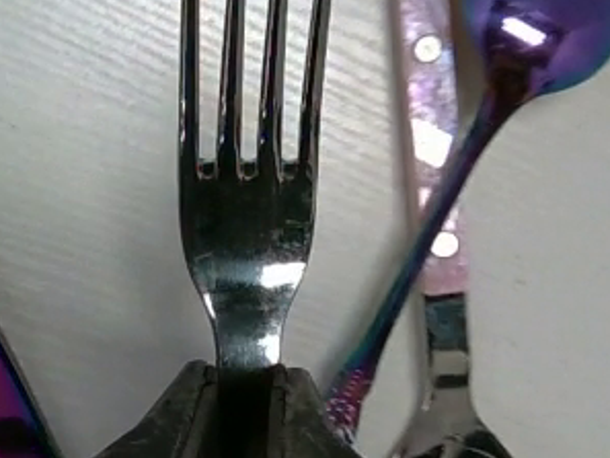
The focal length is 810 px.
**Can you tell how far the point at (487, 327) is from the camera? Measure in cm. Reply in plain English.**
21 centimeters from the camera.

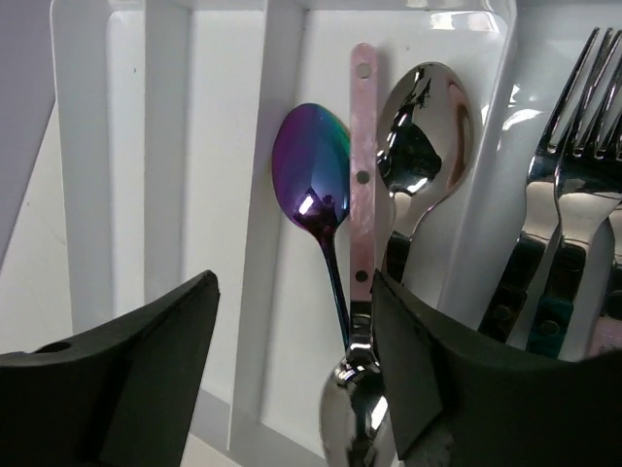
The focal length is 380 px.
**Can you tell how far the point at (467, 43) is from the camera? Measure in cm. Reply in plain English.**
16 centimeters from the camera.

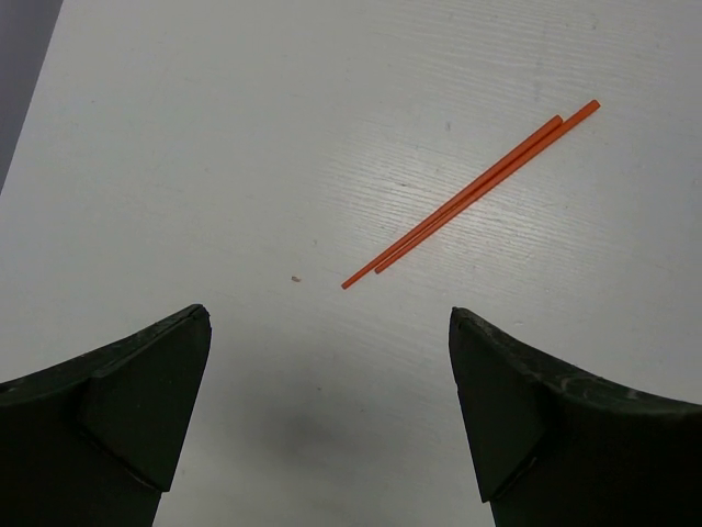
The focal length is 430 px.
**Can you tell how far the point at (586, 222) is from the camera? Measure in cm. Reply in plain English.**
29 centimeters from the camera.

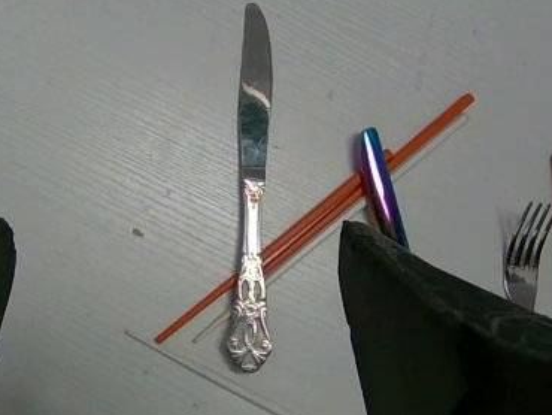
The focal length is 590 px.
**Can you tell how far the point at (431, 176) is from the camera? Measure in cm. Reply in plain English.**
40 centimeters from the camera.

